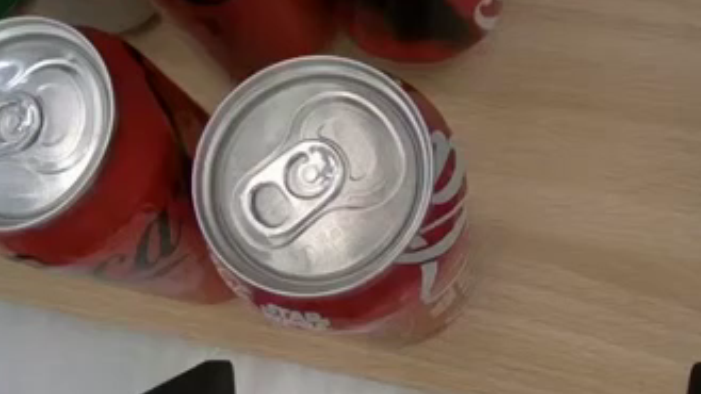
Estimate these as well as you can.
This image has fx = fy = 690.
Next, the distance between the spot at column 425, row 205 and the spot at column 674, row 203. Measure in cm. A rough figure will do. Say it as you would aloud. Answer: fifteen centimetres
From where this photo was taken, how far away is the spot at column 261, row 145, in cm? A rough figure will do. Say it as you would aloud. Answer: sixteen centimetres
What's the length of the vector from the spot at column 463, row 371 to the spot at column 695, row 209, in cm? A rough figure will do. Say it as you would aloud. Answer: ten centimetres
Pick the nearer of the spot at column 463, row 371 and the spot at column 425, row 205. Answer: the spot at column 425, row 205
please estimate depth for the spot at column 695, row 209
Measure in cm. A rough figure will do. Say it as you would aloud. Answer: twenty-five centimetres
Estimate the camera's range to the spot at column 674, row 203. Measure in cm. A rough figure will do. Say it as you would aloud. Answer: twenty-five centimetres
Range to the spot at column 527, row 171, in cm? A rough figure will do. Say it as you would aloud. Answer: twenty-six centimetres
